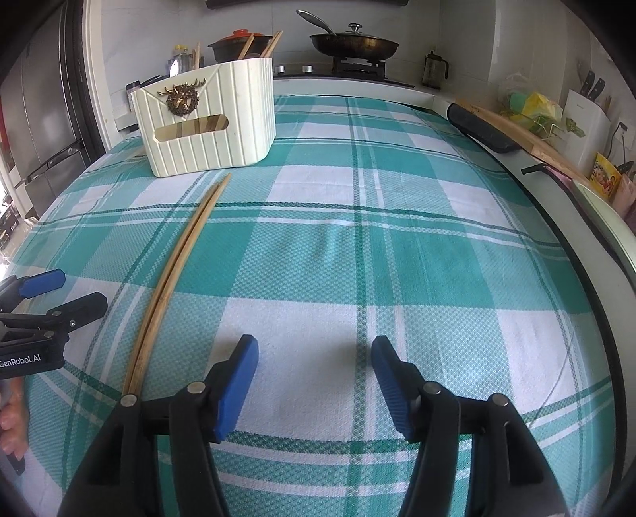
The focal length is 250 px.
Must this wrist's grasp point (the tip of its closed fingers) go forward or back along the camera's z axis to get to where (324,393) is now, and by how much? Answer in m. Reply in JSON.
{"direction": "back", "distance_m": 0.021}

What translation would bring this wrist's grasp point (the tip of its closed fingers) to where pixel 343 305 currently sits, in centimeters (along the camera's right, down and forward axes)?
(1.6, -1.9, 1.1)

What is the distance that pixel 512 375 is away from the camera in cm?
10.4

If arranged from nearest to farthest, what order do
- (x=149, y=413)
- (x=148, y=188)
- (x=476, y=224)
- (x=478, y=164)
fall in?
1. (x=149, y=413)
2. (x=476, y=224)
3. (x=148, y=188)
4. (x=478, y=164)

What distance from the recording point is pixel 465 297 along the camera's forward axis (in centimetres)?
14.2

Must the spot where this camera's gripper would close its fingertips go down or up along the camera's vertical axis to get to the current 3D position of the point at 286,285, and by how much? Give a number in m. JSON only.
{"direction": "up", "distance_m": 0.030}

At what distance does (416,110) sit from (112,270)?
0.710m

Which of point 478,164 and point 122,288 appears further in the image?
point 478,164

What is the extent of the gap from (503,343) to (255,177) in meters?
0.262

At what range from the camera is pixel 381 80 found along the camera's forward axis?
1.858 feet

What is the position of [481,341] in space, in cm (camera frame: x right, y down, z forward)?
(10.4, 4.1, 12.1)

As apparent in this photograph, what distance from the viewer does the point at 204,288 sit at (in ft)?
0.481

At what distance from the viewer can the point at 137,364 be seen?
0.108 m

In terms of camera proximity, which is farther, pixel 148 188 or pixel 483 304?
pixel 148 188

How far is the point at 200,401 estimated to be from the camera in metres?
0.066

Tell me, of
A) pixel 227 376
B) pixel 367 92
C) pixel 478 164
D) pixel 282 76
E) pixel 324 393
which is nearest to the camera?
pixel 227 376

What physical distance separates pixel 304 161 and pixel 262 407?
24.7 cm

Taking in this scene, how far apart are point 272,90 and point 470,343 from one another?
34.1 cm

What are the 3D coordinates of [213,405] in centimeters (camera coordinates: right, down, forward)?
(-3.3, 4.3, 6.7)

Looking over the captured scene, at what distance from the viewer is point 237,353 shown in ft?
0.322

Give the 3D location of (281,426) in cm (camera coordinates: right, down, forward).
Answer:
(-1.5, 7.0, 9.7)

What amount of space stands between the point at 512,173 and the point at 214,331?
44.4 cm

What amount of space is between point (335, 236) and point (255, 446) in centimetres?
14.4

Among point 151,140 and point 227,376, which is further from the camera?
point 151,140

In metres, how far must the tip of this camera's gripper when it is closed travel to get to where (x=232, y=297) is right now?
0.057

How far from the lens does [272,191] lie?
0.216 meters

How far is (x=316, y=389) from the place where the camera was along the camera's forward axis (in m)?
0.109
